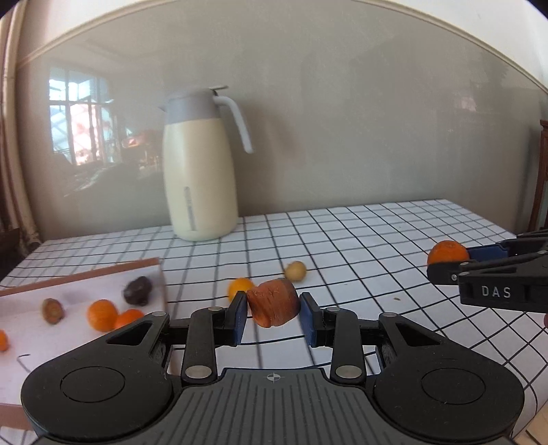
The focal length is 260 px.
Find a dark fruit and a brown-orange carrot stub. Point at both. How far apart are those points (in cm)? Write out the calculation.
Dark fruit: pixel (137, 291), depth ≈ 27.8 cm
Brown-orange carrot stub: pixel (274, 303), depth ≈ 13.8 cm
Difference in the image plane ≈ 17.0 cm
Depth difference = 27.8 - 13.8 = 14.0 cm
Total distance = √(difference in the image plane² + depth difference²) = √(17.0² + 14.0²) = 22.0 cm
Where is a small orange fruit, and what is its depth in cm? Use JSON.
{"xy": [101, 313], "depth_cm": 23.1}
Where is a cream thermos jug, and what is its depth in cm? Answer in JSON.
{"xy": [198, 169], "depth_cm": 41.2}
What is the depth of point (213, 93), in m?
0.391
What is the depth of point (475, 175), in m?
0.640
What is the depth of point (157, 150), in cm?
51.8
